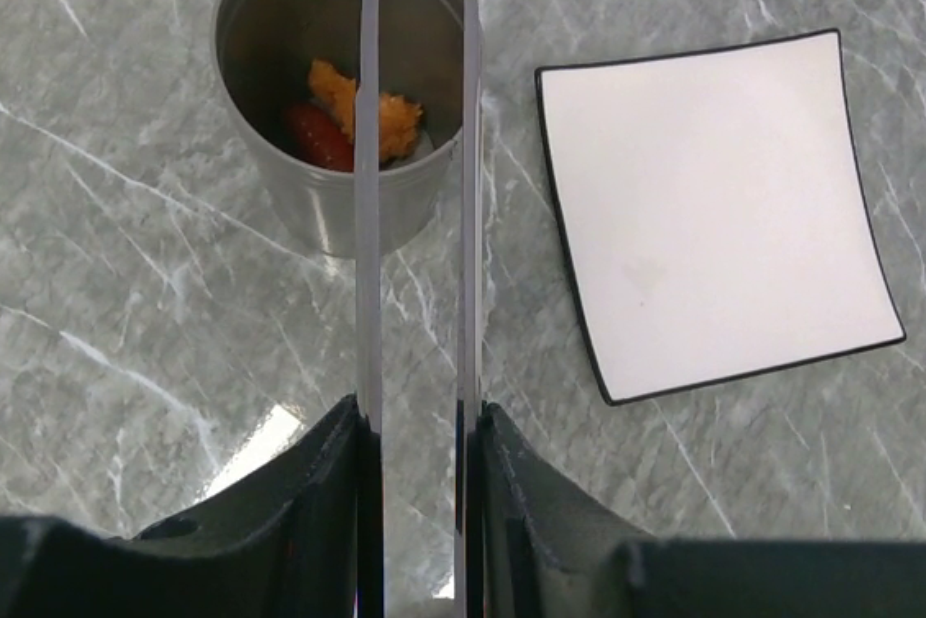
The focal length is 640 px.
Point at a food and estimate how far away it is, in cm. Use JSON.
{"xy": [335, 90], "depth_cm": 34.3}
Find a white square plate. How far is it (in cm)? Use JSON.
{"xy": [718, 235], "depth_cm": 41.6}
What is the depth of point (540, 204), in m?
0.41
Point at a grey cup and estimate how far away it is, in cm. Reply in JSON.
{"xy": [287, 9], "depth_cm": 27.8}
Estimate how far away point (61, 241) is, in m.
0.37
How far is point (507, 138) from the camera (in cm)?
41.4
